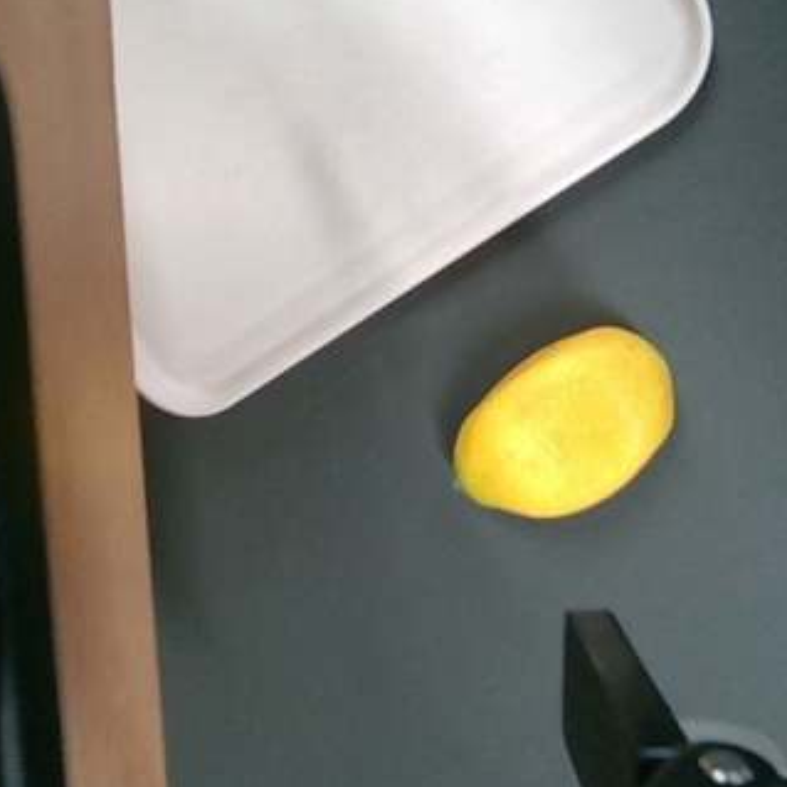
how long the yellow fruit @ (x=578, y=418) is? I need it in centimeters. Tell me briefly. The span of the yellow fruit @ (x=578, y=418) along its longest direction is 8.3 cm.
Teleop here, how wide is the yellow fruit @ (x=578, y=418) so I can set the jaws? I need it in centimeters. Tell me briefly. The real-world width of the yellow fruit @ (x=578, y=418) is close to 5.4 cm.
